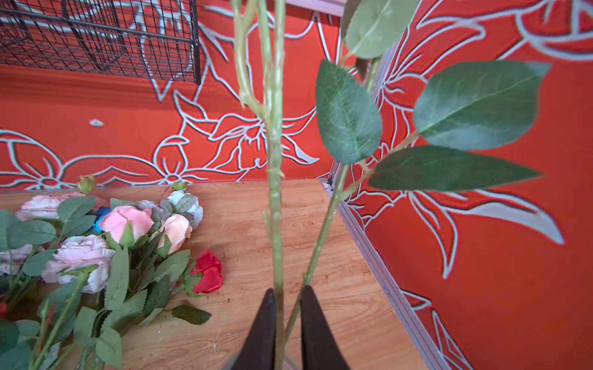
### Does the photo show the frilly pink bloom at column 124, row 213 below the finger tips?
No.

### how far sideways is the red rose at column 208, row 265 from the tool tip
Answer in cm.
12.3 centimeters left or so.

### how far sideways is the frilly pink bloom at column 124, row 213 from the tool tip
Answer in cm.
23.4 centimeters left or so.

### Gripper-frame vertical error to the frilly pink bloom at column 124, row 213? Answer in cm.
The gripper should go 8.8 centimeters down.

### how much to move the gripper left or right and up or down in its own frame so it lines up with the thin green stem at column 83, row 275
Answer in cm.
Shift 26.2 centimeters left and 13.6 centimeters down.

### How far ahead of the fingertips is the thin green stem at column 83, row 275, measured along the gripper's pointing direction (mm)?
About 126 millimeters.

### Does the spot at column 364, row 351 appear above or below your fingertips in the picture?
In the picture, the spot at column 364, row 351 is below the fingertips.

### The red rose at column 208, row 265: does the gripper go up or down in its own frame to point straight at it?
You'd move down.

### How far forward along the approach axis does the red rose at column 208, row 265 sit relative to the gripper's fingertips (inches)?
Close to 6.7 inches.

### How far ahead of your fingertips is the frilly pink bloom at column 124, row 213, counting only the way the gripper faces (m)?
Around 0.185 meters forward.

